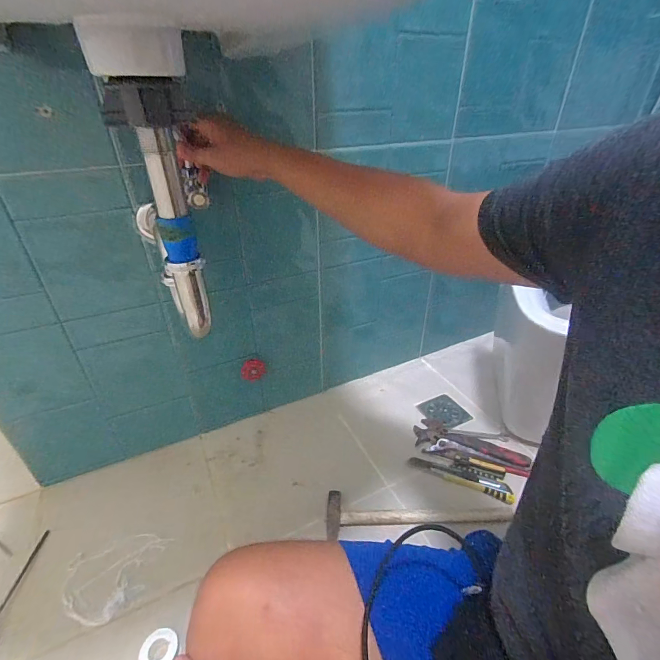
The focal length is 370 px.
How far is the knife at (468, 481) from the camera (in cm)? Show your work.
Edges: (411, 457), (516, 498)
Actual size across the view ≈ 21.7 cm
Size in pixels = √((516 - 411)² + (498 - 457)²) = 113 px
Depth = focal length × actual size / size in pixels = 370 × 21.7 / 113 = 71.1 cm
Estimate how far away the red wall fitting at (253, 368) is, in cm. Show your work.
Edges: (240, 370), (266, 370)
Actual size across the view ≈ 5.7 cm
Size in pixels = 266 - 240 = 26 px
Depth = focal length × actual size / size in pixels = 370 × 5.7 / 26 = 81.1 cm
